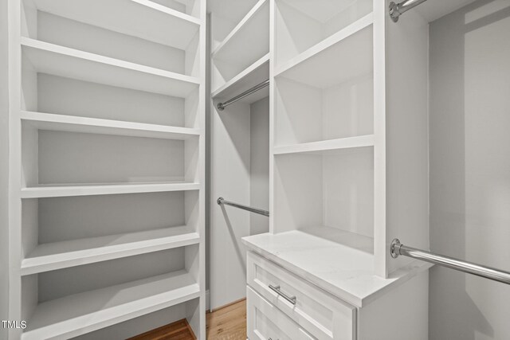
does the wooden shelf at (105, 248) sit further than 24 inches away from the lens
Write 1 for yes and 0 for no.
1
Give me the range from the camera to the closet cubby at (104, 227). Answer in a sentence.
It's about 51.8 inches away.
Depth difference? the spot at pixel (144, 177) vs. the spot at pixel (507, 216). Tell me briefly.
25.3 inches behind.
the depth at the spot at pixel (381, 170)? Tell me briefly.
Roughly 29.8 inches.
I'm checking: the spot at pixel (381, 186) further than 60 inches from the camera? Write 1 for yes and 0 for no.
0
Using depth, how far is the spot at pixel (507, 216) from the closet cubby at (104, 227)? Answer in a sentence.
That's roughly 59.1 inches.
